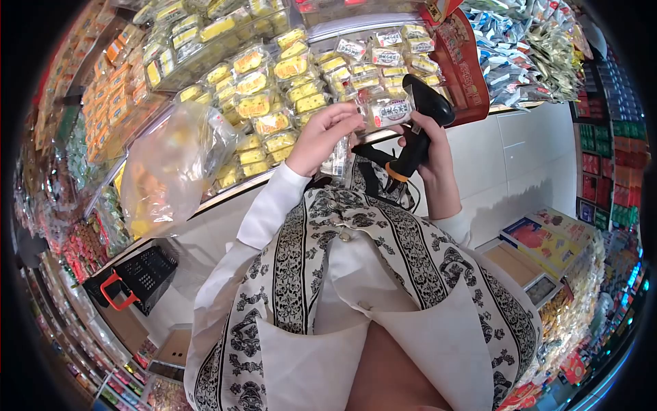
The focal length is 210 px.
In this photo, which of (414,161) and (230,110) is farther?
(230,110)

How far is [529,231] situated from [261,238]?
190.6cm

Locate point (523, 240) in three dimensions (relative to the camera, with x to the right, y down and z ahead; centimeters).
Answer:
(147.7, 20.1, 113.2)

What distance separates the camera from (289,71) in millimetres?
294

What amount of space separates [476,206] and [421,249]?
1602 mm

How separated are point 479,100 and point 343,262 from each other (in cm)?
41.8

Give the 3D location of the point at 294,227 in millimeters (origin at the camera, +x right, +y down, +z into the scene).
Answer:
(-48, 16, 251)

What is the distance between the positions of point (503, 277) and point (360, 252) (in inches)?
7.29

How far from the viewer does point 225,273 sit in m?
0.27

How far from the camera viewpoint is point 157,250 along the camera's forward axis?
1.45 m

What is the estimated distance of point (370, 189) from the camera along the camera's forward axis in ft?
1.20

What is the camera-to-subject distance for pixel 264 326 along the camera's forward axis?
16.2cm

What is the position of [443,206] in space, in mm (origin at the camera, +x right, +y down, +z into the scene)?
(171, -12, 299)

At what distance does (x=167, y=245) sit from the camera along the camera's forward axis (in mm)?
1493

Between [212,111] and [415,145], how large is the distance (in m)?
0.34

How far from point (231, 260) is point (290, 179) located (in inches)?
5.85

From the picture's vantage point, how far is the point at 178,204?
244mm

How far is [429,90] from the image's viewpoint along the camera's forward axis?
23.4 centimetres

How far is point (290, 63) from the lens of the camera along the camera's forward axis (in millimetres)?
281
